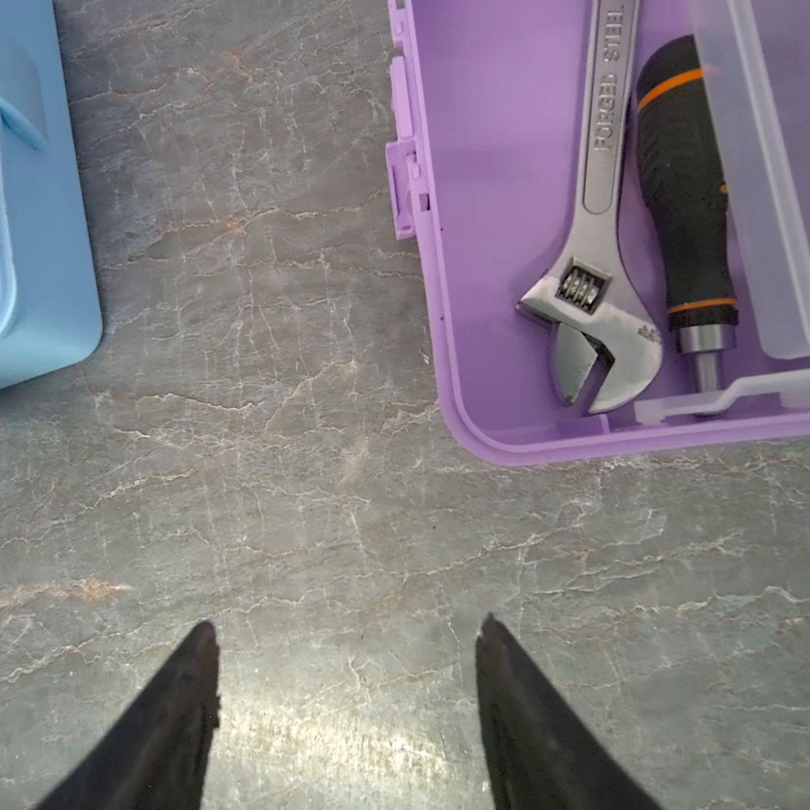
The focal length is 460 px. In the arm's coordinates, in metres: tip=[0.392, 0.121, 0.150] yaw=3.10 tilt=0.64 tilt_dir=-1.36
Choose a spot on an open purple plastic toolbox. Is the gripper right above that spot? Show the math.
Open purple plastic toolbox: at (486, 175)
Where the gripper would land: (394, 547)
Error right in the picture ≈ 0.051 m
Error up in the picture ≈ 0.177 m
Picture right, in the arm's axes = (cos(yaw), sin(yaw)) = (cos(3.10), sin(3.10)) = (-0.999, 0.042)
Picture up, in the arm's axes = (-sin(yaw), cos(yaw)) = (-0.042, -0.999)
Move = error right × picture right + error up × picture up = 0.051 × (-0.999, 0.042) + 0.177 × (-0.042, -0.999) = (-0.058, -0.175) m
Goal = tip + move = (0.392, 0.121) + (-0.058, -0.175) = (0.334, -0.054) m
Distance to move = √((-0.058)² + (-0.175)²) = 0.184 m
Lined up (within 0.02 m)? 0.184 ≥ 0.02, so no
